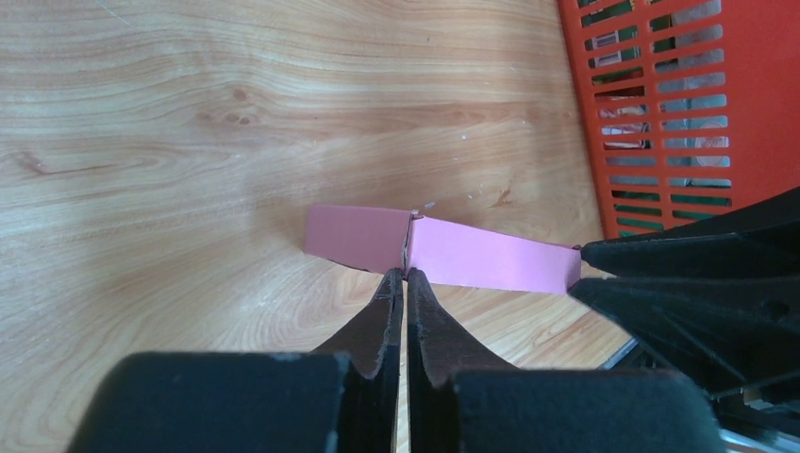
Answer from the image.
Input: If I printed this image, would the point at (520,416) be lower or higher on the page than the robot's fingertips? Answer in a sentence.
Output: In the image, the point at (520,416) appears lower than the robot's fingertips.
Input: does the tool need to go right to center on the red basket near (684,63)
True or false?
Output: True
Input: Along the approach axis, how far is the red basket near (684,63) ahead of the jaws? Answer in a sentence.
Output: In the pointing direction, the distance still to close between the jaws and the red basket near (684,63) is 18.8 cm.
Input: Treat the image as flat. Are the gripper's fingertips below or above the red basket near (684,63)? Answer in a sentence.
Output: In the image, the gripper's fingertips are below the red basket near (684,63).
